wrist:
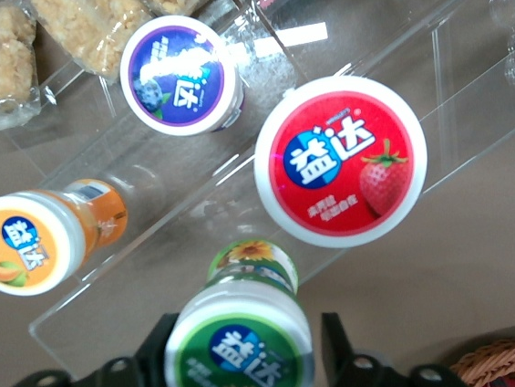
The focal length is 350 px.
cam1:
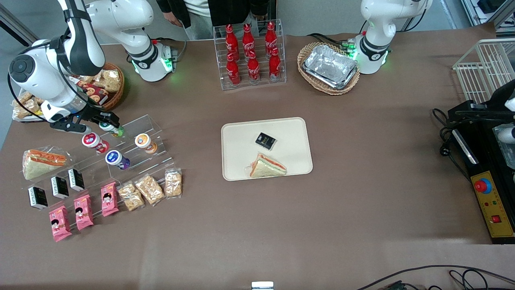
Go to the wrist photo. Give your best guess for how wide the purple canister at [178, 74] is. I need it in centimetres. 5.4 cm
